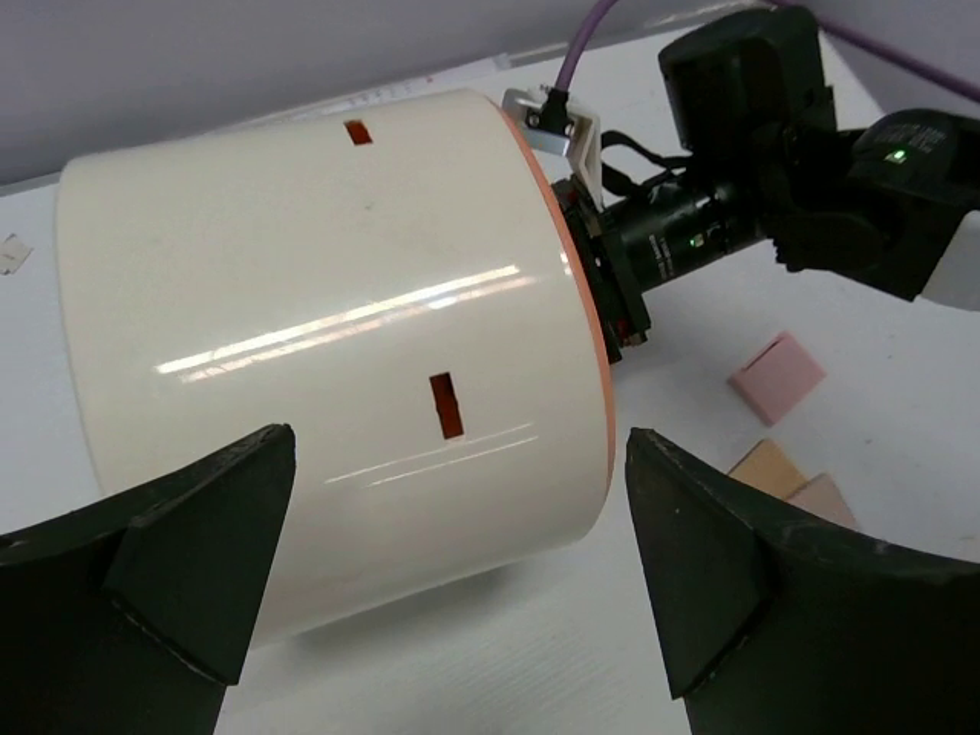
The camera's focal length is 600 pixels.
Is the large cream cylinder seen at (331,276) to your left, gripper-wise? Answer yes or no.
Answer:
Yes.
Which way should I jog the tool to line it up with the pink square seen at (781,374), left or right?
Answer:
Right.
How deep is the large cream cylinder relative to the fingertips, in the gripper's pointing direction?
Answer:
Around 6.6 centimeters.
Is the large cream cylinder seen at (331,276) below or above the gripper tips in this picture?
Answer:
Above.
